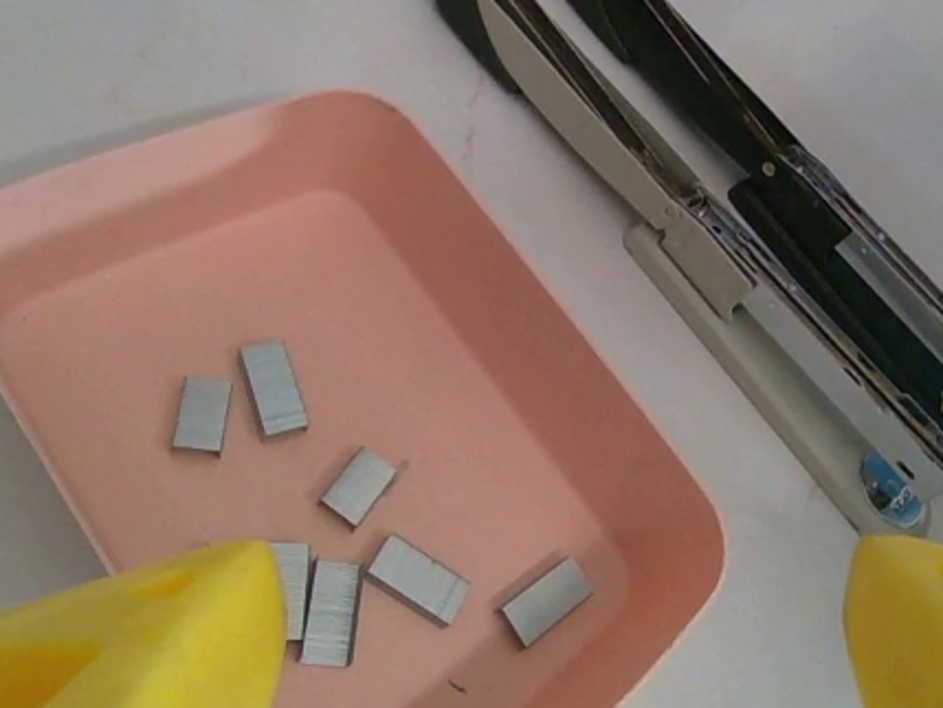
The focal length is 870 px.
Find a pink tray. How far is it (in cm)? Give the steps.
Location: (108, 209)
Edges: (168, 555), (550, 295)
Size in the image = √((550 − 168)² + (555 − 295)²) = 462 px
Real size ≈ 12.0 cm
Distance from the camera = focal length × real size / size in the image = 870 × 12.0 / 462 = 22.6 cm
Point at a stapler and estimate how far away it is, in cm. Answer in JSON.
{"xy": [728, 240], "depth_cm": 31.6}
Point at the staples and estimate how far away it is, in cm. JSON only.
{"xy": [361, 487], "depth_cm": 23.5}
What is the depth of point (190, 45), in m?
0.301
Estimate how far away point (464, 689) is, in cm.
22.2
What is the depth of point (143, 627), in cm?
7.2
